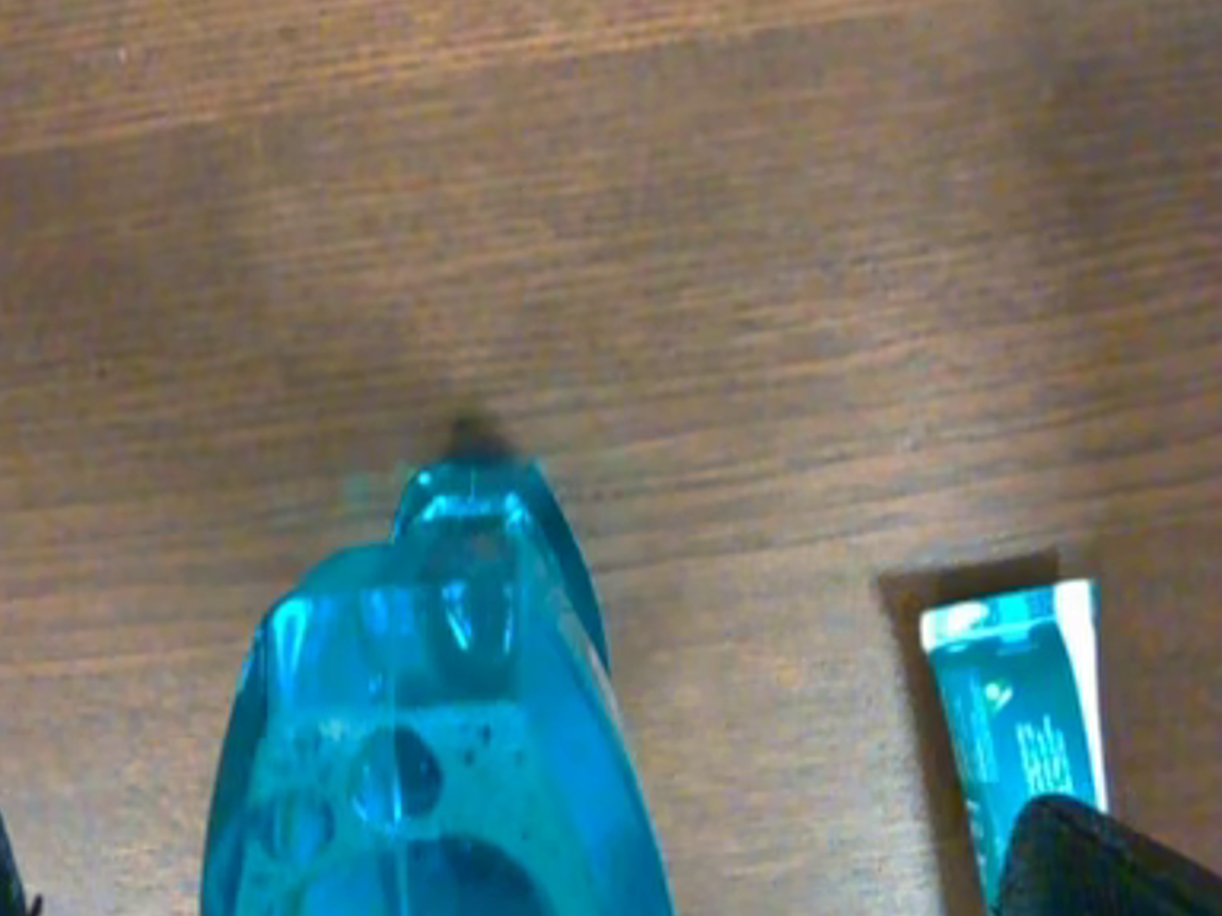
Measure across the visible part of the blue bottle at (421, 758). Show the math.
Physical size: about 3.1 cm
Endpoints: (221, 758), (628, 758)
Size in the image = 628 - 221 = 407 px
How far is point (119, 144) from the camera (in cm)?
20.0
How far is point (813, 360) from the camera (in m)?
0.202
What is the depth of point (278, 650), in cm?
7.8
